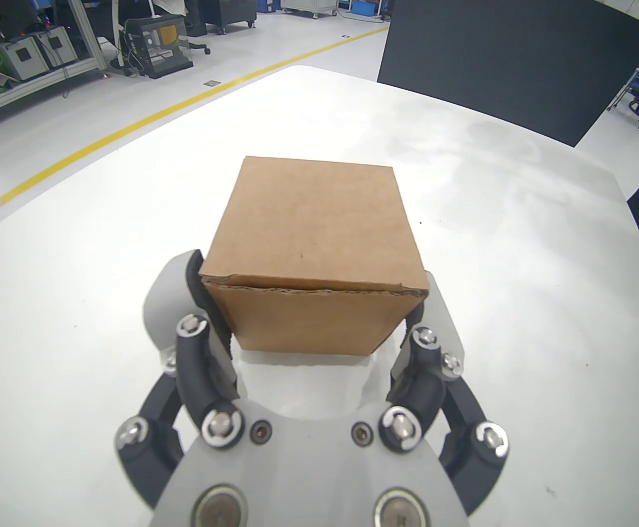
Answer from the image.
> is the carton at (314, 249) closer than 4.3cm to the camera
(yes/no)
no
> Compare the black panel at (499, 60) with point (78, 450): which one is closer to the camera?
point (78, 450)
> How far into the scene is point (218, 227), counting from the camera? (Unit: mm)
~99mm
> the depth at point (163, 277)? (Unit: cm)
~9.7cm
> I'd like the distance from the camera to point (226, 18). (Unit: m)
~3.065m
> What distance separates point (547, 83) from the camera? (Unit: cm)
~65.0cm
